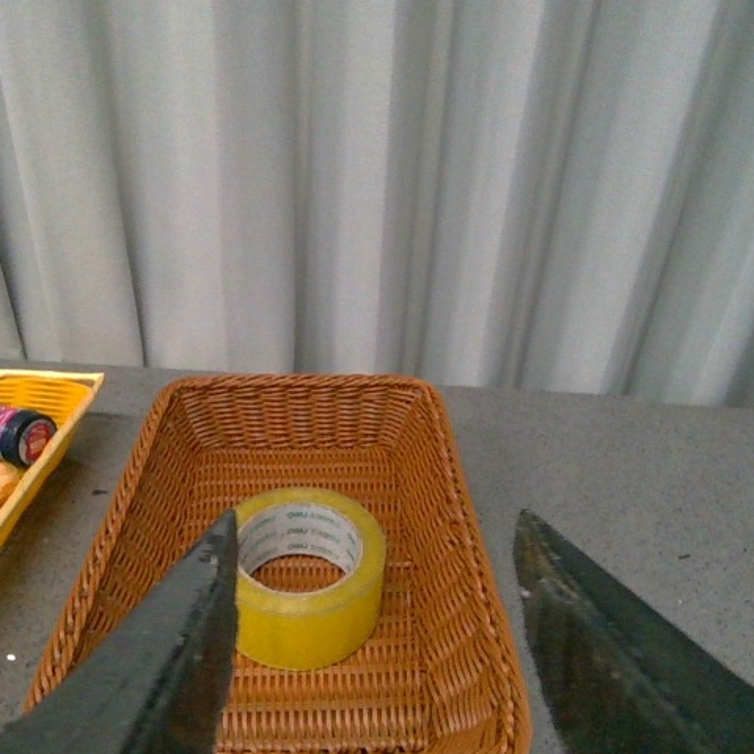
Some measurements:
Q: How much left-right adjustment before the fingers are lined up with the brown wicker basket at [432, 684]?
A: About 6 cm to the right, I think.
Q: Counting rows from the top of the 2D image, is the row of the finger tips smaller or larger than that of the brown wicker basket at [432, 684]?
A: The row number is smaller for the finger tips.
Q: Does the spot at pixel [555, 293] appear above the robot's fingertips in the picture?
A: Yes.
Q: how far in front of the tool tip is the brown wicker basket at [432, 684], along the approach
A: About 15 cm along the axis.
